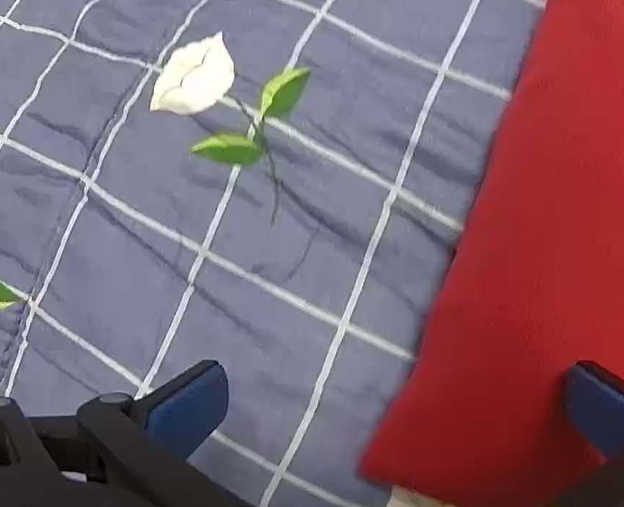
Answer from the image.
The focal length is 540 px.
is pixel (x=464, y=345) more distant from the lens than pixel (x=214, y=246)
no
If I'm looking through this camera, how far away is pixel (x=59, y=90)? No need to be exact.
roughly 0.27 m
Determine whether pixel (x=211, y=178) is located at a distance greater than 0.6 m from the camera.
no
